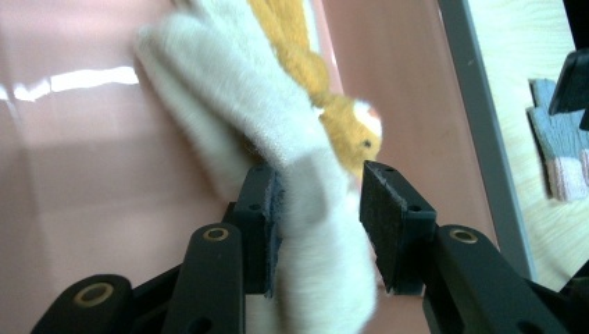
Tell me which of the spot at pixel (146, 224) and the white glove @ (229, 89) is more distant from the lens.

The spot at pixel (146, 224)

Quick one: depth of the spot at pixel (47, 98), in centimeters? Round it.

Approx. 13 cm

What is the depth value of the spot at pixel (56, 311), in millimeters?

Approx. 49 mm

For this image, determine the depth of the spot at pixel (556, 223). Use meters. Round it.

Approx. 0.37 m

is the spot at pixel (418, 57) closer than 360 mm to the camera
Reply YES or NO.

YES

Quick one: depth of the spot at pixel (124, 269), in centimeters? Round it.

Approx. 14 cm

